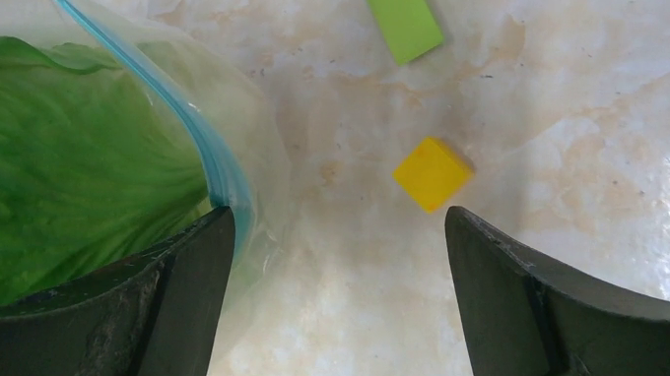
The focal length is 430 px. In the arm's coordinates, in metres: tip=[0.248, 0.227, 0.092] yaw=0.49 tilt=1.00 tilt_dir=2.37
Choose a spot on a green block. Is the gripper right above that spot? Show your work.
Green block: at (410, 30)
Where the gripper would land: (405, 204)
Gap right in the picture ≈ 0.008 m
Gap up in the picture ≈ 0.084 m
Picture right, in the arm's axes = (cos(yaw), sin(yaw)) = (cos(0.49), sin(0.49)) = (0.882, 0.471)
Picture up, in the arm's axes = (-sin(yaw), cos(yaw)) = (-0.471, 0.882)
Move = gap right × picture right + gap up × picture up = 0.008 × (0.882, 0.471) + 0.084 × (-0.471, 0.882) = (-0.033, 0.078) m
Goal = tip + move = (0.248, 0.227) + (-0.033, 0.078) = (0.215, 0.305) m
Length of the move = √((-0.033)² + 0.078²) = 0.085 m
Lined up (within 0.02 m)? 0.085 ≥ 0.02, so no
